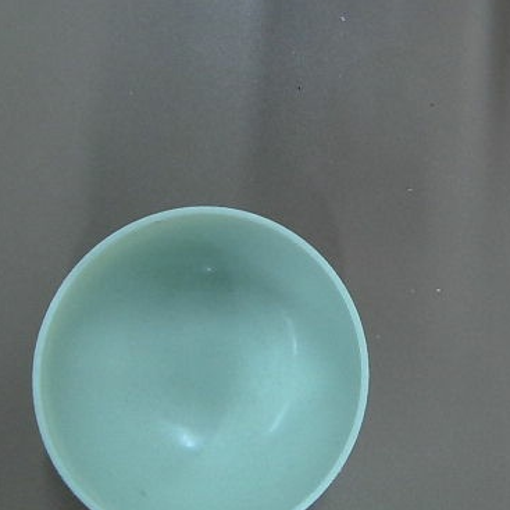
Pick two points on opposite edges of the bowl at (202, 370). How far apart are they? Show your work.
True size ~ 13.4 cm
Edges: (34, 375), (367, 375)
Size in pixels = 367 - 34 = 333 px
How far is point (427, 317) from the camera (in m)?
0.325
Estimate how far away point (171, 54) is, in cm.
33.1
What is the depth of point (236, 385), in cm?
31.0
